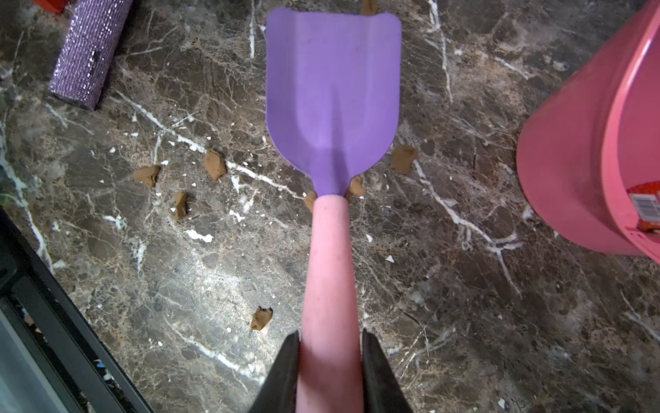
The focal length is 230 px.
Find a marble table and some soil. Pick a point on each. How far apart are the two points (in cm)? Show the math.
Marble table: pixel (464, 286), depth ≈ 22.3 cm
Soil: pixel (213, 164), depth ≈ 25.4 cm
Gap in the image plane ≈ 28.2 cm
Depth gap = 25.4 - 22.3 = 3.1 cm
Straight-line distance = √(gap in the image plane² + depth gap²) = √(28.2² + 3.1²) = 28.4 cm
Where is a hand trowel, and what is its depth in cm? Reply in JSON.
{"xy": [332, 90], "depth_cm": 12.2}
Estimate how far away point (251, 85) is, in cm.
27.6
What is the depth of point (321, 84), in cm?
12.1
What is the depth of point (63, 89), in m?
0.253
